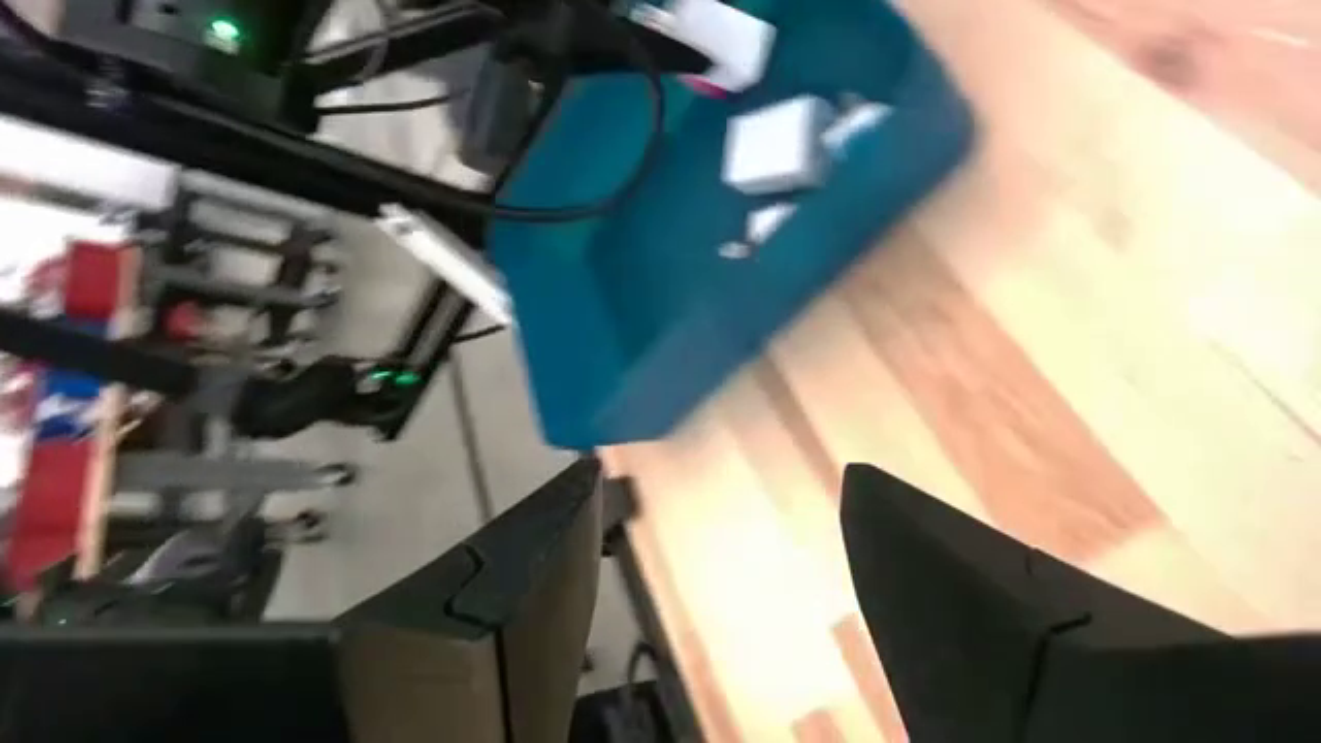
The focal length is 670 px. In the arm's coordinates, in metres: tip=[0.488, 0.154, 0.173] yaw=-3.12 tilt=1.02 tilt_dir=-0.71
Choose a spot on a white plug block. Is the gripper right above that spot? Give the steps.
White plug block: pixel (777, 162)
Where the gripper would land: (1110, 517)
Offset right in the image ≈ -0.102 m
Offset up in the image ≈ 0.165 m
Image right, in the arm's axes = (cos(yaw), sin(yaw)) = (cos(-3.12), sin(-3.12)) = (-1.000, -0.022)
Image up, in the arm's axes = (-sin(yaw), cos(yaw)) = (0.022, -1.000)
Move = offset right × image right + offset up × image up = -0.102 × (-1.000, -0.022) + 0.165 × (0.022, -1.000) = (0.106, -0.163) m
Goal = tip + move = (0.488, 0.154) + (0.106, -0.163) = (0.594, -0.009) m
Distance to move = √(0.106² + (-0.163)²) = 0.194 m
Lined up (within 0.02 m)? 0.194 ≥ 0.02, so no
